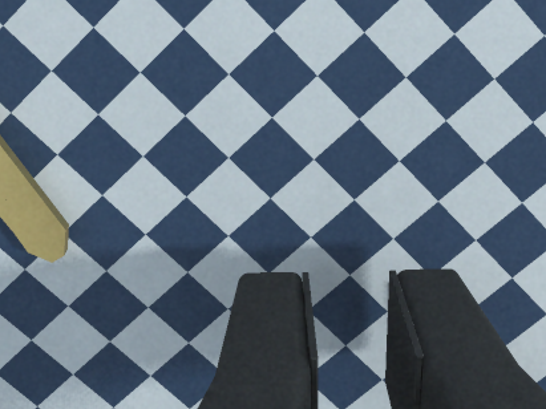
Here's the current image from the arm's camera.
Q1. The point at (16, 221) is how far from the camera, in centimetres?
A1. 10.7 cm

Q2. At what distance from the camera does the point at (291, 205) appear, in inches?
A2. 4.3 in

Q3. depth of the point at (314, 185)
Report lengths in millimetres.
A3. 108 mm

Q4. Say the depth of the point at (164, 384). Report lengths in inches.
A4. 4.7 in

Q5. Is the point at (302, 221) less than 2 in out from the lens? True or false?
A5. false

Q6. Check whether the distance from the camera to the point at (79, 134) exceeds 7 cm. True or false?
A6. true

